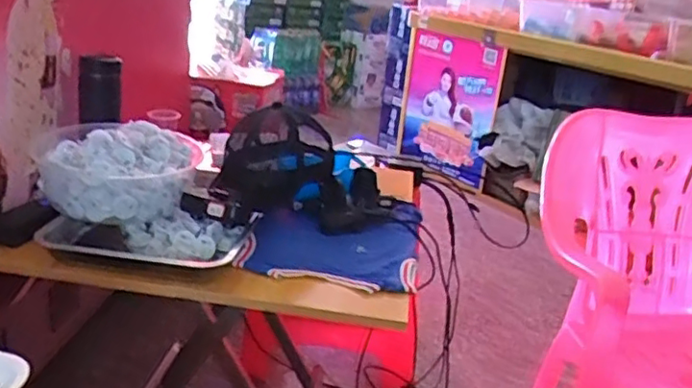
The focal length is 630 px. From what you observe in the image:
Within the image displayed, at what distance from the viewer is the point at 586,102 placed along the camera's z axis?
2.25 m

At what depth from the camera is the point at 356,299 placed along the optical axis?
0.89 meters

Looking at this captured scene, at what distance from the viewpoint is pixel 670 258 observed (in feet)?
4.31

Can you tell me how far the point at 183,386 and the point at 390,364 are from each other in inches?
17.93

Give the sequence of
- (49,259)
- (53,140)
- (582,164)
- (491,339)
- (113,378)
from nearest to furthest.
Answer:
(49,259) < (53,140) < (582,164) < (113,378) < (491,339)

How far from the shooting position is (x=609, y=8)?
91.37 inches

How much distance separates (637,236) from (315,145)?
0.70 m

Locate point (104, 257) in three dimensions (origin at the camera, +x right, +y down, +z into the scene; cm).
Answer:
(-32.9, 8.7, 85.5)

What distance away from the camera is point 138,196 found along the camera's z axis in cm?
93.6

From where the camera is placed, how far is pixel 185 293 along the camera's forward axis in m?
0.87

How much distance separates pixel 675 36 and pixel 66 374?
224.2 cm

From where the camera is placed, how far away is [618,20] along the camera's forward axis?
230.9cm

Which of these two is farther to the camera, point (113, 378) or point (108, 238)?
point (113, 378)

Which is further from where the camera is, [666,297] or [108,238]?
[666,297]

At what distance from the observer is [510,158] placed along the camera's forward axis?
7.832 ft

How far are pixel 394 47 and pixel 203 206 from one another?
209.6cm

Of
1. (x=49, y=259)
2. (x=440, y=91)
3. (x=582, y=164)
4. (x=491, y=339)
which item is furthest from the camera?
(x=440, y=91)

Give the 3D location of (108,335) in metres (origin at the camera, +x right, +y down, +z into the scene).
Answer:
(-0.564, 0.336, 1.492)

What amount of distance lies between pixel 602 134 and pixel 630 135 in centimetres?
5.9

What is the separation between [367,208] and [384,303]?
240 mm

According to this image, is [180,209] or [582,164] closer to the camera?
[180,209]

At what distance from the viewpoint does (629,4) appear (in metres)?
2.23

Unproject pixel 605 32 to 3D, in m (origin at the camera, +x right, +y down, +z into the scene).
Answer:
(0.974, -0.609, 2.366)
